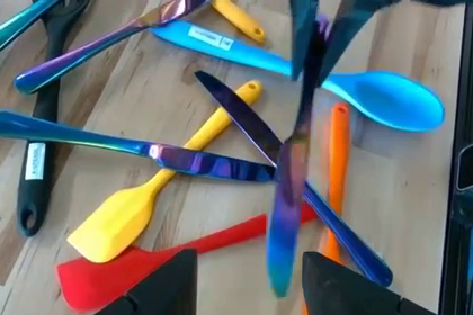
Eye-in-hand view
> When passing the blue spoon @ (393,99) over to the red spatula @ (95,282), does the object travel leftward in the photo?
Yes.
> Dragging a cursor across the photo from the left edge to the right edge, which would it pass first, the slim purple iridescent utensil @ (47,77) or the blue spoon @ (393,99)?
The slim purple iridescent utensil.
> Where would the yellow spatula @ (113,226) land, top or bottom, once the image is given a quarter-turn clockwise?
Top.
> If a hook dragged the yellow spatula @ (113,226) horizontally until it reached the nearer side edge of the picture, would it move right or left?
Left.
